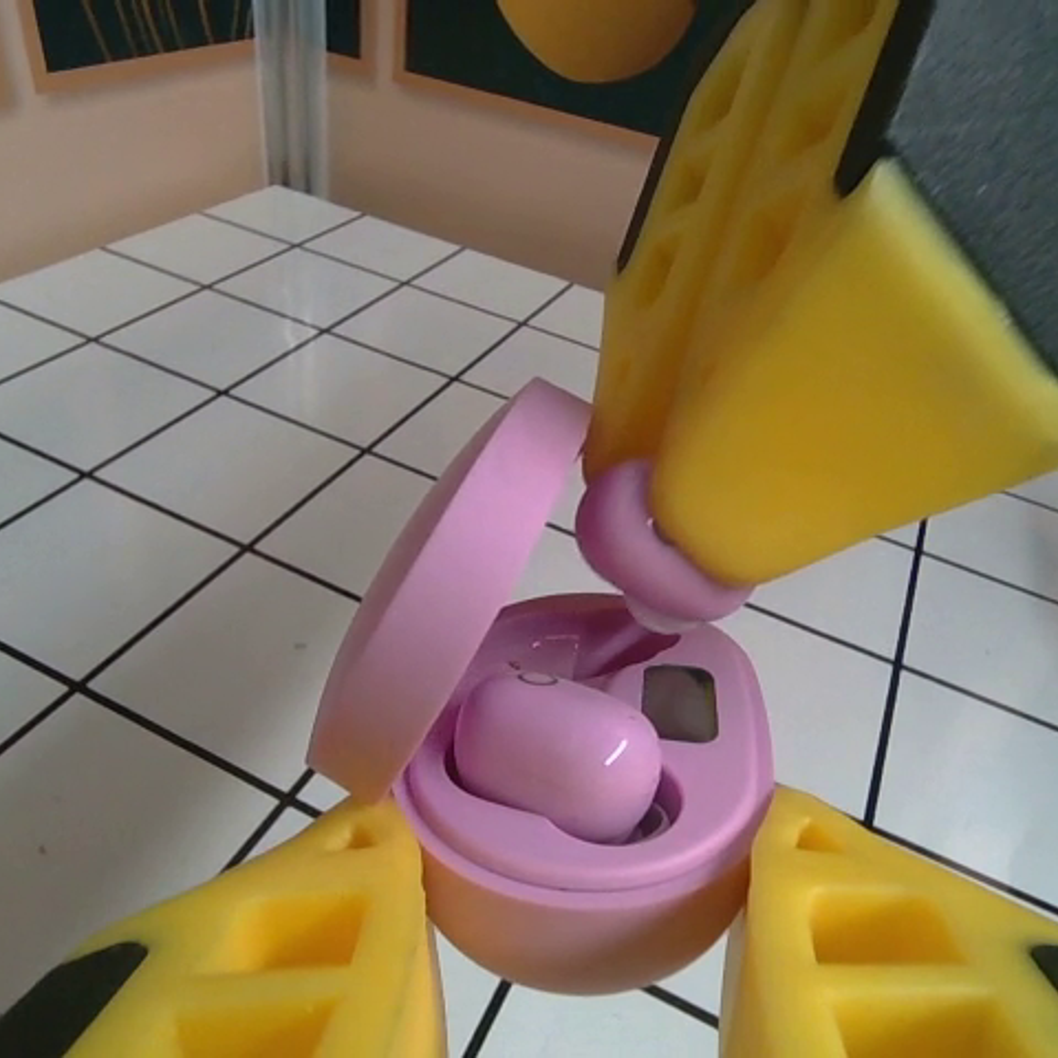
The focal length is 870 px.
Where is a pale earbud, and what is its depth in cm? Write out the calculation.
Location: (547, 748)
Endpoints: (462, 711), (655, 791)
Size in the image = √((655 − 462)² + (791 − 711)²) = 209 px
Actual size ≈ 2.0 cm
Depth = focal length × actual size ÷ size in the image = 870 × 2.0 ÷ 209 = 8.3 cm
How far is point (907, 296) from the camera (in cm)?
7.3
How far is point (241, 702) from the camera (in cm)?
34.6
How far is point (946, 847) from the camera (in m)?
0.34
